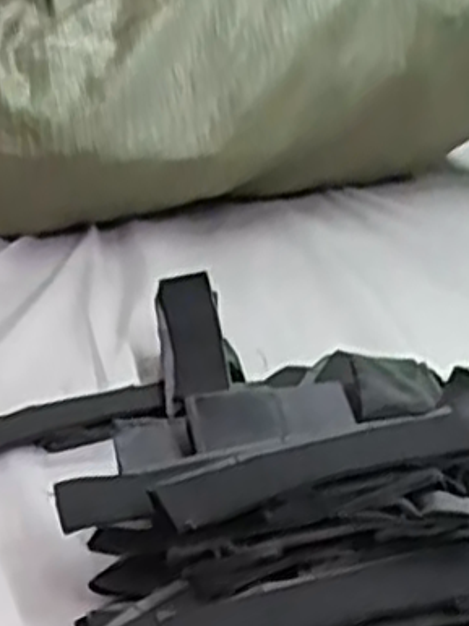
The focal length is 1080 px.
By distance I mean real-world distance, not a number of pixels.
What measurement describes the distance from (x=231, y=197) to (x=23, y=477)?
1.635ft

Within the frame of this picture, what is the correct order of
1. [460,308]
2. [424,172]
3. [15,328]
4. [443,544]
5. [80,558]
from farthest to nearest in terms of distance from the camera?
[424,172], [460,308], [15,328], [80,558], [443,544]

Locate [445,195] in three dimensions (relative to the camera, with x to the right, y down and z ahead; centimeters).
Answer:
(22.1, -12.2, 119.0)

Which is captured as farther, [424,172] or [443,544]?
[424,172]

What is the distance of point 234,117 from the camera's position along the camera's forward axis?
1.027 meters

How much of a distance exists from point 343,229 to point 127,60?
26.4 centimetres

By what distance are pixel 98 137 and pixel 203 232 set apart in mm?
143

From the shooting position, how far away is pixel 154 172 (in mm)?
1026

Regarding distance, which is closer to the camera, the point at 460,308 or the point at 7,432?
the point at 7,432

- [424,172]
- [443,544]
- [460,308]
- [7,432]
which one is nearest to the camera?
[443,544]

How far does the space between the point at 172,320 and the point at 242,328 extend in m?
0.086

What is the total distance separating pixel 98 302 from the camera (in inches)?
35.43

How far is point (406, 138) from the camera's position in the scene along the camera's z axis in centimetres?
116.4

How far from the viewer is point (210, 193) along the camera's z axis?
1078mm

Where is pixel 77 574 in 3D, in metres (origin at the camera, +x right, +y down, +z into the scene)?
(-0.085, 0.142, 0.568)

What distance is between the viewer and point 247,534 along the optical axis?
21.06 inches

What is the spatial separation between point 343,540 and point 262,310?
381 millimetres

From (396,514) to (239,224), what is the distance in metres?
0.606

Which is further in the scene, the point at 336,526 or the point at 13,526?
the point at 13,526

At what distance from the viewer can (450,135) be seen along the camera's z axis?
1197mm

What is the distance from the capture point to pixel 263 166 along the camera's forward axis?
107.8cm

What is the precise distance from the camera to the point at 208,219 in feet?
3.576

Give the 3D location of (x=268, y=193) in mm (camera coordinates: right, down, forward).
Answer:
(34, -120, 1130)
